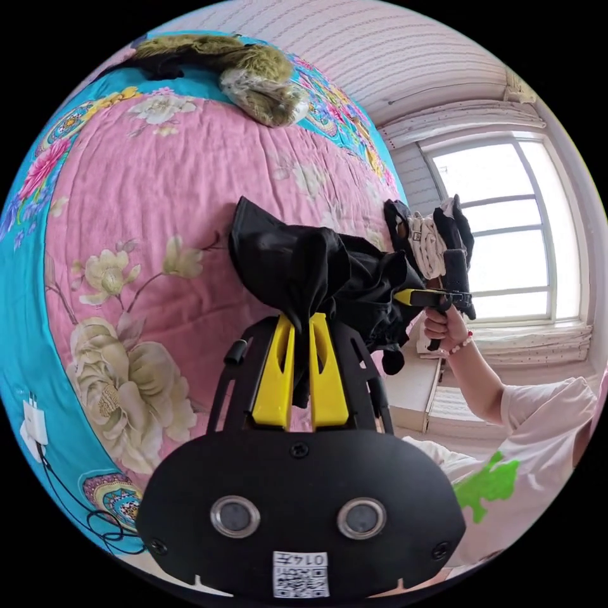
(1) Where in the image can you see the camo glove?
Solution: Camo glove not found.
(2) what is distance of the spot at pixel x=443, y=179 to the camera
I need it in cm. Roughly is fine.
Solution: About 115 centimeters.
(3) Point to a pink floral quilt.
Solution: x=159, y=208
